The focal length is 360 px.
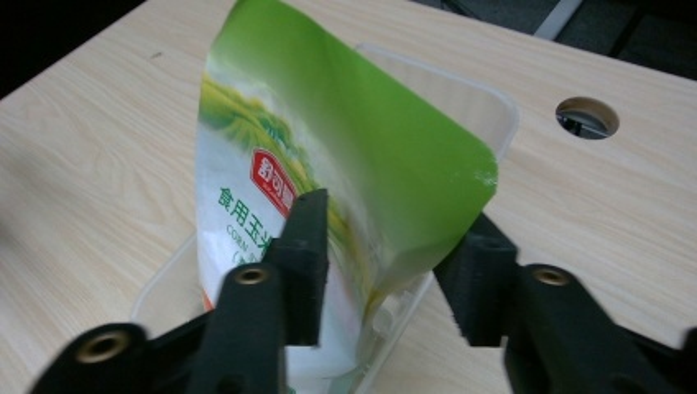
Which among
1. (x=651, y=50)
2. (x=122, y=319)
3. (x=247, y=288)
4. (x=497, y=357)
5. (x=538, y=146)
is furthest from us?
(x=651, y=50)

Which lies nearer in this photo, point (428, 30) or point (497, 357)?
point (497, 357)

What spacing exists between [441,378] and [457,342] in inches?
0.96

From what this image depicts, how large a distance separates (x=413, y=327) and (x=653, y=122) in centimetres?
26.4

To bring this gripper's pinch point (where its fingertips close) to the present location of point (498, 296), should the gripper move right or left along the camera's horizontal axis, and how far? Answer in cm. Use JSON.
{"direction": "right", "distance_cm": 2.3}

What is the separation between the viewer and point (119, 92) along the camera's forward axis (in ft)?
1.28

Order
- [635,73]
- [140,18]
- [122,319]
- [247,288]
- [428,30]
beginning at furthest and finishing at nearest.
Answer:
[140,18]
[428,30]
[635,73]
[122,319]
[247,288]

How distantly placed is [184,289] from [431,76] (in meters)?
0.21

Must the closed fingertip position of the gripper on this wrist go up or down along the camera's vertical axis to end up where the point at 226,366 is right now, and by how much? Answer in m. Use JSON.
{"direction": "down", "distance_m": 0.017}

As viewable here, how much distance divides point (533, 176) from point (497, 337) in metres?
0.24

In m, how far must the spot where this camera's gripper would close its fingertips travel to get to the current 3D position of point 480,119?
0.15

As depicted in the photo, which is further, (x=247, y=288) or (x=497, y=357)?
(x=497, y=357)

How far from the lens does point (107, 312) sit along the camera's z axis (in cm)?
26.4

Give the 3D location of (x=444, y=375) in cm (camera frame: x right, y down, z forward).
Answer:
(6.0, 11.0, 21.9)

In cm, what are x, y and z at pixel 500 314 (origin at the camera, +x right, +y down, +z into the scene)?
(3.3, 2.6, 7.7)

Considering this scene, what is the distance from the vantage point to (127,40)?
1.435ft

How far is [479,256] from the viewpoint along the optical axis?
2.89 inches

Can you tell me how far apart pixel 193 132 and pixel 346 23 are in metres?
0.21

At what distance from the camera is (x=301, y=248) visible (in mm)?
72

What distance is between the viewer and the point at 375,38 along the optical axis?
38.6 centimetres

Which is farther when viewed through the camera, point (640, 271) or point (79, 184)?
point (79, 184)

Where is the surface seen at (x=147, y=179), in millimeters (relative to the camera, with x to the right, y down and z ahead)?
(-182, -15, 323)

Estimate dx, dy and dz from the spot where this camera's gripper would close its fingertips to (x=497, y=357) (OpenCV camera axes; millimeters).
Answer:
(84, 93, 108)

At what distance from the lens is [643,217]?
0.26 meters

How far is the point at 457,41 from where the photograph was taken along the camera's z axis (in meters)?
0.37

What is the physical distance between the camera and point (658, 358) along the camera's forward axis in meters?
0.06

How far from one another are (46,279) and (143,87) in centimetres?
21.4
